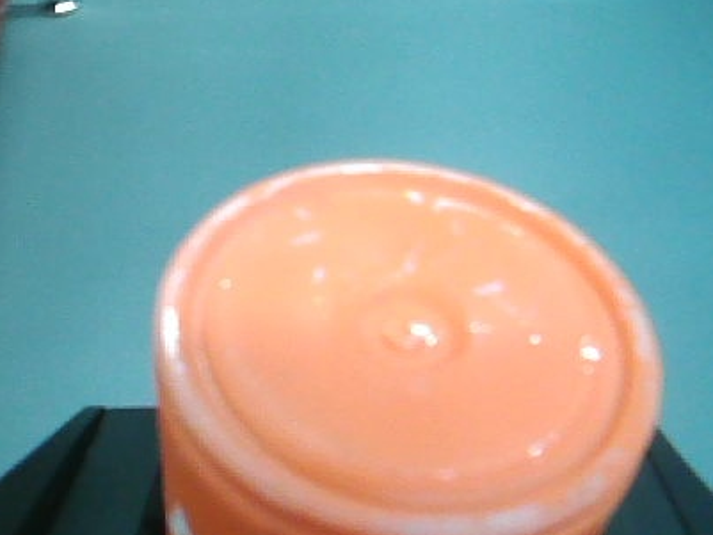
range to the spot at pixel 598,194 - 1.675 metres
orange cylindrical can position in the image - 404,338
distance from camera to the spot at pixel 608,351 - 0.101 metres
